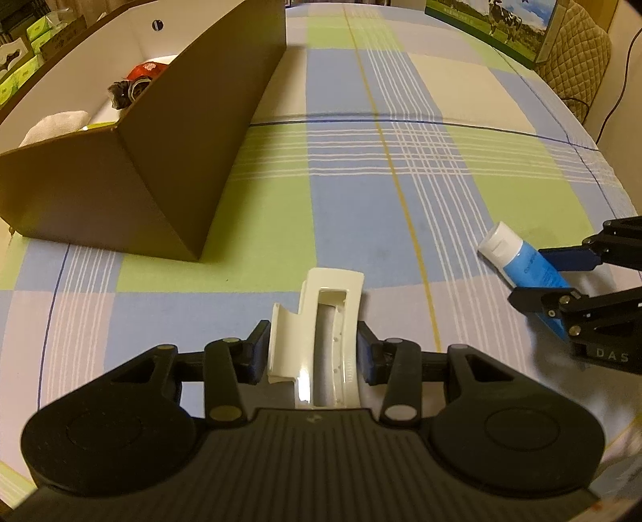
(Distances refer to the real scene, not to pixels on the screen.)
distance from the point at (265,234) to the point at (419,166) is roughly 14.1 cm
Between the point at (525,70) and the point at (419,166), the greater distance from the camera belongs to the point at (525,70).
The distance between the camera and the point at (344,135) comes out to 25.3 cm.
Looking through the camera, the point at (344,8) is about 44.9 cm away.
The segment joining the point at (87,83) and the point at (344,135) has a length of 33.5 cm.
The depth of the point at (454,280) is 18.5 cm.
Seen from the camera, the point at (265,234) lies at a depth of 20.3 cm.
